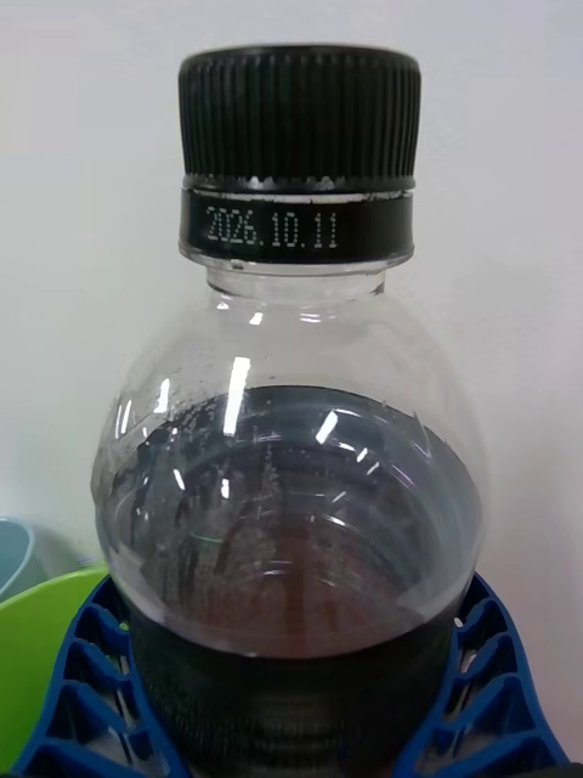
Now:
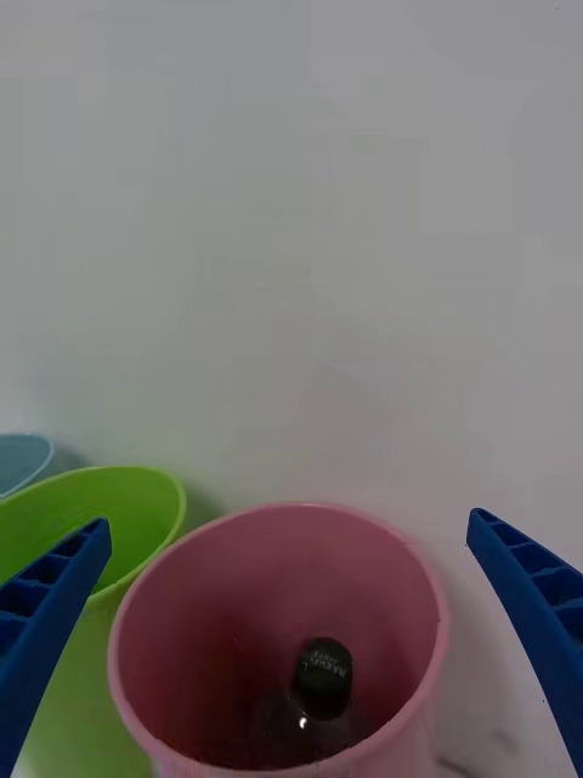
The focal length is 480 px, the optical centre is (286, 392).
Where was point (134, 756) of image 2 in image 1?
out of view
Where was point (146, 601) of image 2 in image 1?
out of view
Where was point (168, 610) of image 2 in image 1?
out of view
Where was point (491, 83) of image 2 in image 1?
out of view
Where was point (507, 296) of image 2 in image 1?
out of view
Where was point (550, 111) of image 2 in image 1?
out of view
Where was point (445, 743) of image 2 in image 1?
out of view
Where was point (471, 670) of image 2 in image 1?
out of view
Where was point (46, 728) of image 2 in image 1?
out of view
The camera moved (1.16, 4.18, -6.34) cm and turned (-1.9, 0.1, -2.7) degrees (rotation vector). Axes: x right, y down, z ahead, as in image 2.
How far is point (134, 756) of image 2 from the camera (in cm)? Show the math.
Same point in image 1: out of view, so can't triangulate
Estimated depth ≈ 31.1 cm
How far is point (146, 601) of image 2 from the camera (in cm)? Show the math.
Same point in image 1: out of view, so can't triangulate
Estimated depth ≈ 26.6 cm
